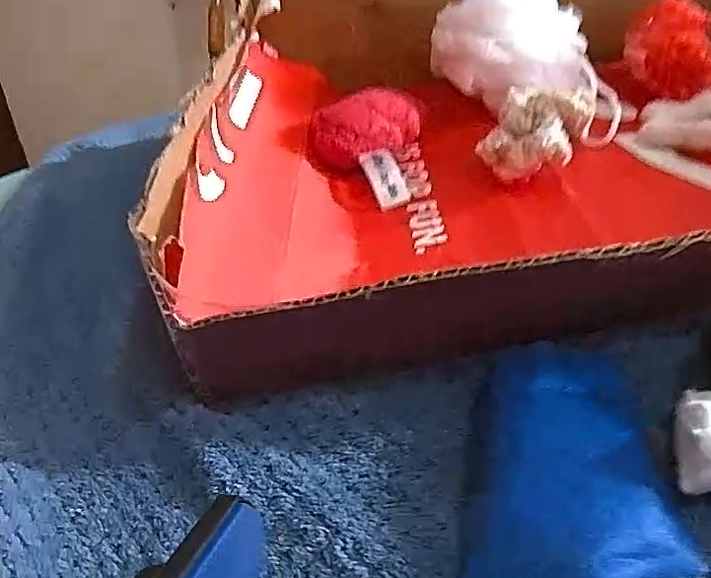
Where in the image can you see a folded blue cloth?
(565,485)

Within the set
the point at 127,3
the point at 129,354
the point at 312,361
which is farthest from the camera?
the point at 127,3

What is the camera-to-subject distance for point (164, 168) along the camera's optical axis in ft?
0.599

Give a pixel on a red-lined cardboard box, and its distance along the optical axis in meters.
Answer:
(600,288), 0.157 meters

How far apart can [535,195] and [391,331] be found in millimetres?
113

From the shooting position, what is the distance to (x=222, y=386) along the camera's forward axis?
0.587 feet

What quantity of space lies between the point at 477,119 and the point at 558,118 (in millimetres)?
72

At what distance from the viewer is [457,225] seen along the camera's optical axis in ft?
0.778

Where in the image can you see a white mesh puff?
(511, 32)

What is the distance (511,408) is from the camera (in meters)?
0.151

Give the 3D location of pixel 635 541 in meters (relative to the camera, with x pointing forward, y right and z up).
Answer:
(0.114, 0.059, -0.055)

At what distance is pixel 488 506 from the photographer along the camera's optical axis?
133 mm

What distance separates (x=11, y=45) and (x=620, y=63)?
1.485 m

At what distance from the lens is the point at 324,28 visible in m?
0.358

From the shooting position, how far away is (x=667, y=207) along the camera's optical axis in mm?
223

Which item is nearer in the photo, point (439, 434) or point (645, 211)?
point (439, 434)

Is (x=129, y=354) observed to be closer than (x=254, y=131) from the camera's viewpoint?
Yes

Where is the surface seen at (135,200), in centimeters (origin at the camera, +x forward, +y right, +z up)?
(32.3, -12.4, 4.9)

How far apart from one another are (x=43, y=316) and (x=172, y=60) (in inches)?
48.65

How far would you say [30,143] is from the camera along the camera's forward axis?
1445 millimetres
